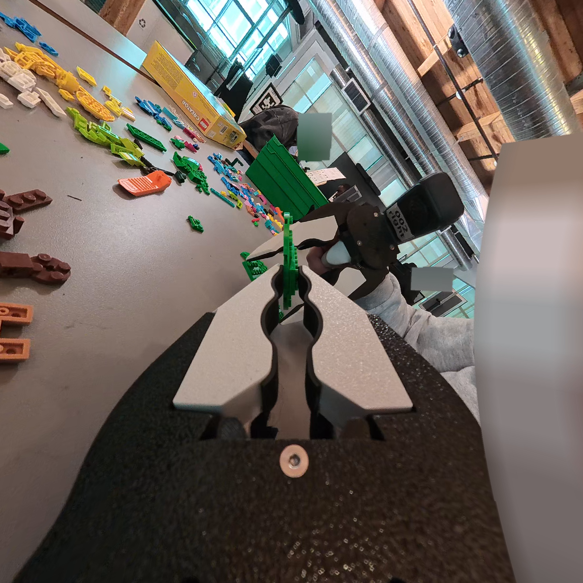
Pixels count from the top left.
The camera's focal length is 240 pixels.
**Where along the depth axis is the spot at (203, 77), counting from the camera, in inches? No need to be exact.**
The spot at (203, 77) sits about 169 inches away.

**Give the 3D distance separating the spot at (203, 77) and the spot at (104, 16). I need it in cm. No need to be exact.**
I'd say 201 centimeters.

